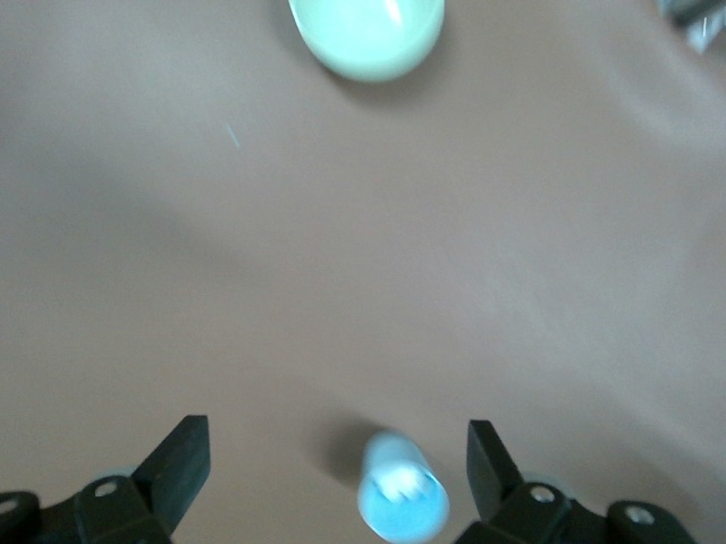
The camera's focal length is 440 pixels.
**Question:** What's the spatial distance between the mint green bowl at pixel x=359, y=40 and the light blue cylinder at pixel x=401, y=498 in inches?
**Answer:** 17.7 inches.

